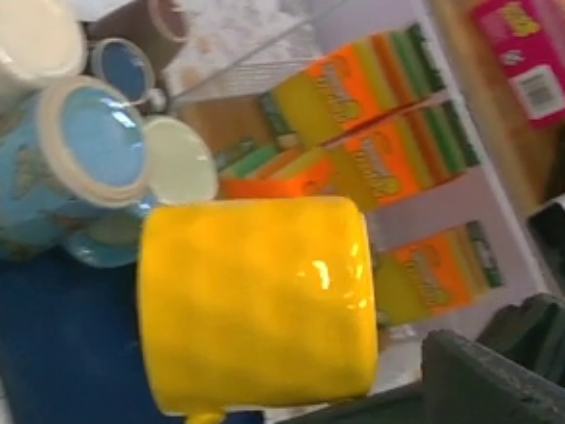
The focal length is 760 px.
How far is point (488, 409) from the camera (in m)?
0.11
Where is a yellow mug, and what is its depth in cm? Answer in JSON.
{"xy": [255, 290], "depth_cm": 27.5}
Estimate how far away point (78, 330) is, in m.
0.53
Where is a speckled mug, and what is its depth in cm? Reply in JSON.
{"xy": [58, 164], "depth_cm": 41.7}
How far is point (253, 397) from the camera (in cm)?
28.9
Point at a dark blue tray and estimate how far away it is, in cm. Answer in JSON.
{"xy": [58, 318], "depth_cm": 52.2}
